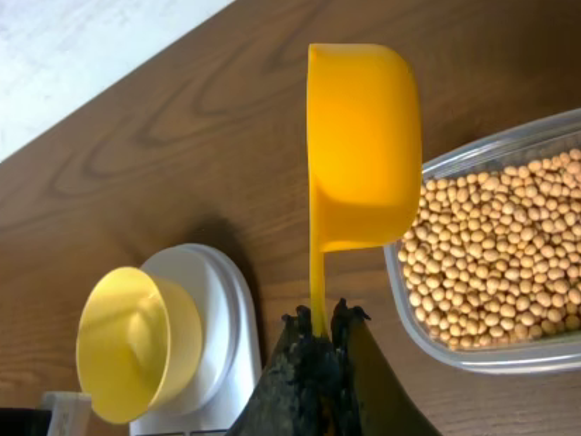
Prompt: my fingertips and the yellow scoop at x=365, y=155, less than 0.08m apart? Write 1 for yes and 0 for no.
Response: 1

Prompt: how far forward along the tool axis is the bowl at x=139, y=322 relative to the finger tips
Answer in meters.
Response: 0.250m

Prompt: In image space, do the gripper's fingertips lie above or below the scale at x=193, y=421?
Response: above

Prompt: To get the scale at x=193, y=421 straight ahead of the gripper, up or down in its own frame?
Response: down

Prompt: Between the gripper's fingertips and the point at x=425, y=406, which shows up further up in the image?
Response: the gripper's fingertips

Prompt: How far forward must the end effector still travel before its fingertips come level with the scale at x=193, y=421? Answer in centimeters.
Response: 19.2cm

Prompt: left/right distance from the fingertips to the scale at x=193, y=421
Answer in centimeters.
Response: 10.1cm left

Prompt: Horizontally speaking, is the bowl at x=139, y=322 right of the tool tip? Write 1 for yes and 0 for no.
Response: 0

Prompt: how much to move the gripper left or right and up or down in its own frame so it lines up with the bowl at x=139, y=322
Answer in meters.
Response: 0.157m left, 0.209m down

